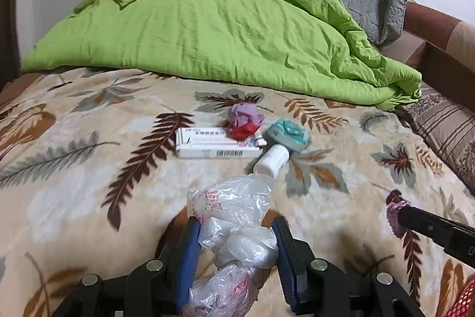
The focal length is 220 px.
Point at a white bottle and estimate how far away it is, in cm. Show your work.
Position in the image: (271, 160)
Edge pixels: (263, 156), (281, 168)
Size in pixels = √((281 - 263)² + (168 - 156)²) = 22 px
Actual size ≈ 2.7 cm
Depth = focal length · actual size / size in pixels = 220 · 2.7 / 22 = 27.0 cm
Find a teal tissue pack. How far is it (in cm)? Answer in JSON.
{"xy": [287, 134], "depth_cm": 30.2}
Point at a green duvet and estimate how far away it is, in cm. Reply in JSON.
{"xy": [209, 25], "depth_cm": 48.4}
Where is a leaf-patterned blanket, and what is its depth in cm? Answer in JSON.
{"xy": [57, 199], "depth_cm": 18.5}
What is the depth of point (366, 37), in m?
0.587
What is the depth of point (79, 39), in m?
0.385
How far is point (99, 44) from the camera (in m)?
0.403
